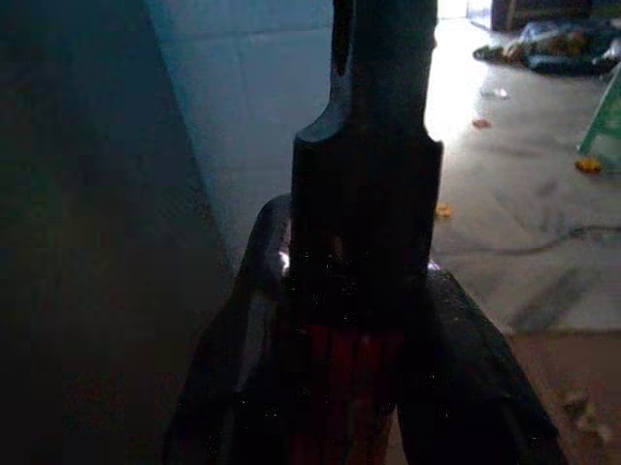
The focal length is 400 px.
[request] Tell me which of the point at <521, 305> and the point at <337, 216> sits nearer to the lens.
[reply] The point at <337, 216>
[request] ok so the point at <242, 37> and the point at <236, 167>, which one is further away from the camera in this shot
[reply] The point at <236, 167>
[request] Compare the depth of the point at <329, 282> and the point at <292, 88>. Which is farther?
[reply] The point at <292, 88>
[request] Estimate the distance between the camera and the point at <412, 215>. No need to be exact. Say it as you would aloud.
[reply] Six centimetres
